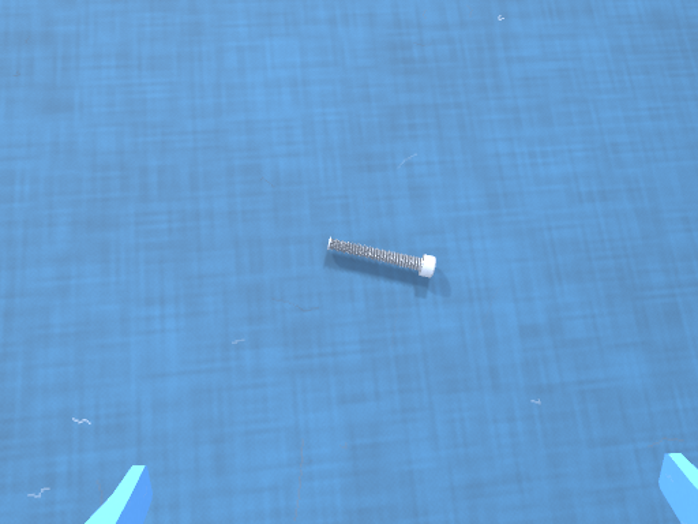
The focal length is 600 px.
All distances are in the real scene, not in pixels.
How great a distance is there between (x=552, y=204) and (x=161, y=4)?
17.3 cm

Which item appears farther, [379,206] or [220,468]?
[379,206]

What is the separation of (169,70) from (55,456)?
0.144 meters

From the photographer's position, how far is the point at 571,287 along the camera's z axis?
8.65 inches

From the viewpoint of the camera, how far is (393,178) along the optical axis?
226mm

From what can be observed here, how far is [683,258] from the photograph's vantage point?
22.7 centimetres

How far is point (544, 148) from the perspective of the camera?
0.769ft

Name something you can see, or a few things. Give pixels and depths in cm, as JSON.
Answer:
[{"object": "bolt", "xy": [389, 257], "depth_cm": 21.1}]

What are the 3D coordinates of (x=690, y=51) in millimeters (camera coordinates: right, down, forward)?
(145, -90, 253)

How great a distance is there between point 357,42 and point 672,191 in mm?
138

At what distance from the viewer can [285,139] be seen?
22.6 centimetres

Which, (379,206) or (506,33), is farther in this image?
(506,33)

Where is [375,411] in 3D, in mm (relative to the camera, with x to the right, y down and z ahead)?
(9, 51, 202)

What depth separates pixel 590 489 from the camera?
0.201 m

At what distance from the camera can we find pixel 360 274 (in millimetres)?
214

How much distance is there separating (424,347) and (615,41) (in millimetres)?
156

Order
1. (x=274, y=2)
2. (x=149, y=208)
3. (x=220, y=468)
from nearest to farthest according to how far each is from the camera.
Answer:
1. (x=220, y=468)
2. (x=149, y=208)
3. (x=274, y=2)

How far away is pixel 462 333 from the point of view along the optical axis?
21.1 centimetres
